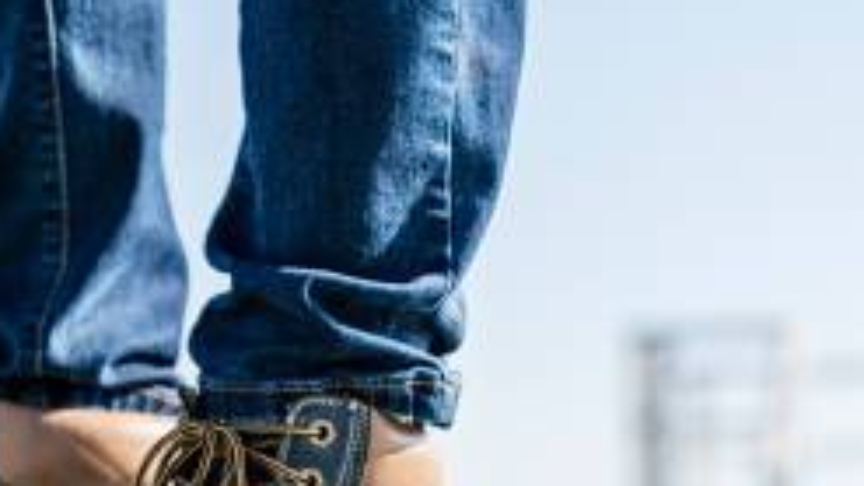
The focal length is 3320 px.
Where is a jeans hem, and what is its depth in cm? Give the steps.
Location: (369, 389)
Edges: (201, 396), (459, 396)
Span in pixels = 459 − 201 = 258 px
Actual span ≈ 10.8 cm
Distance from the camera = focal length × actual span ÷ span in pixels = 3320 × 10.8 ÷ 258 = 139.0 cm
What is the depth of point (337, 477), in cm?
137.7
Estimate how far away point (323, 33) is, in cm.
133.9
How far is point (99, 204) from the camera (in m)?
1.48
